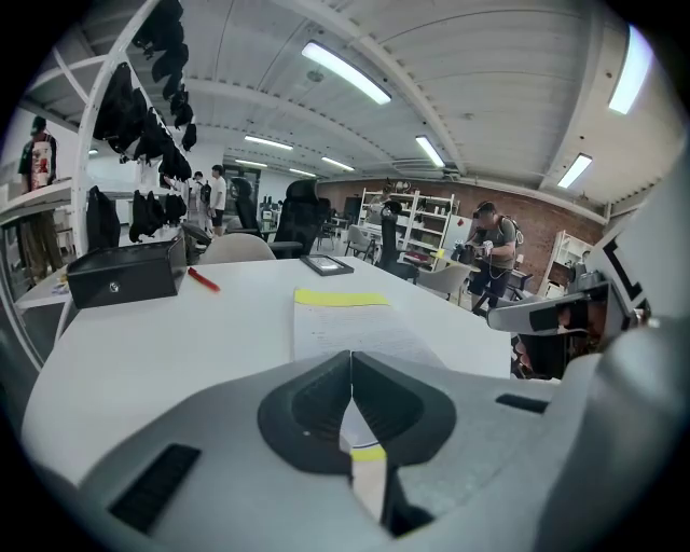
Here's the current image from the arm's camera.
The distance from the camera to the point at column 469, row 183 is 3.134 metres.
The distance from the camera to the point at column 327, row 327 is 0.218 metres.
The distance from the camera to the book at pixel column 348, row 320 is 0.241 metres.
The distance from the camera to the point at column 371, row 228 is 2.851 metres.
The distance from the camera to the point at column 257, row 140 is 2.793 metres.
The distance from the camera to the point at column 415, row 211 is 3.929 metres.
